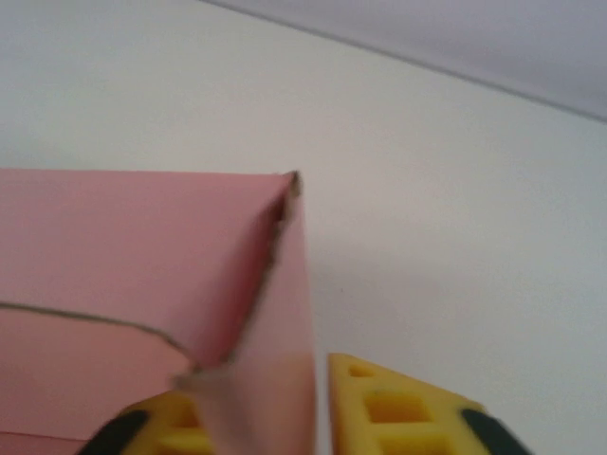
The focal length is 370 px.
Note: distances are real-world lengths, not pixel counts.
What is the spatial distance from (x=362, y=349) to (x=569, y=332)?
143 mm

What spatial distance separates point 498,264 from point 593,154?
0.660 ft

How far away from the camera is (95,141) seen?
309mm

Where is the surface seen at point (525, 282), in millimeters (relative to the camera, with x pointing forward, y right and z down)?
(265, 159, 40)

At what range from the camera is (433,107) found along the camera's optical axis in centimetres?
39.0

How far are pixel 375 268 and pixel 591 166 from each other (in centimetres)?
26.3

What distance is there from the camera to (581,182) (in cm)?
33.9

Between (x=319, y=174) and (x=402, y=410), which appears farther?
(x=319, y=174)

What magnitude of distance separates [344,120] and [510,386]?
0.26 meters

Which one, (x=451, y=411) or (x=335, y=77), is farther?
(x=335, y=77)

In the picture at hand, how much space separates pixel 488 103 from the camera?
40.4cm

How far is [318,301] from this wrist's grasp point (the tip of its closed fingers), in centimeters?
14.6

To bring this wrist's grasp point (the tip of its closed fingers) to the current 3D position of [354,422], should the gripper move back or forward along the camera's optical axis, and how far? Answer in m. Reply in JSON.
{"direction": "back", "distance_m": 0.032}

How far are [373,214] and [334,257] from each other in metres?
0.05

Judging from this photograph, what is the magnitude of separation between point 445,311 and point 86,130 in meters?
0.32

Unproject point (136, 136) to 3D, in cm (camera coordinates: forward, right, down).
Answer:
(31.7, -14.6, -7.8)

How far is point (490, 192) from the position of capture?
1.046ft

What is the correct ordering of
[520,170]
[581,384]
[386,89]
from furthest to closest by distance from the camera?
1. [386,89]
2. [520,170]
3. [581,384]

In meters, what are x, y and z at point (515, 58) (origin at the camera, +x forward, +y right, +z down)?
(0.450, 0.258, -0.207)

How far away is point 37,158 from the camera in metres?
0.29

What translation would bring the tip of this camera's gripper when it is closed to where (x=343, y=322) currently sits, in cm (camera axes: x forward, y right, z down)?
(13.9, 2.3, 2.4)

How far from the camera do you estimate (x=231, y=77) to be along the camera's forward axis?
387 mm

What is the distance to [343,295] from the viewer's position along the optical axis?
24.4 centimetres

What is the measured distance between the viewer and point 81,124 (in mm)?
320

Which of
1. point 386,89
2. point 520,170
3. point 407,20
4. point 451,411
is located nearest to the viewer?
point 451,411

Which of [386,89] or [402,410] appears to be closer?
[402,410]

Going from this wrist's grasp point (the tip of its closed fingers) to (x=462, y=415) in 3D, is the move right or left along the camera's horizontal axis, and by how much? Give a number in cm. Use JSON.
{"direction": "right", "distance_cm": 2.6}
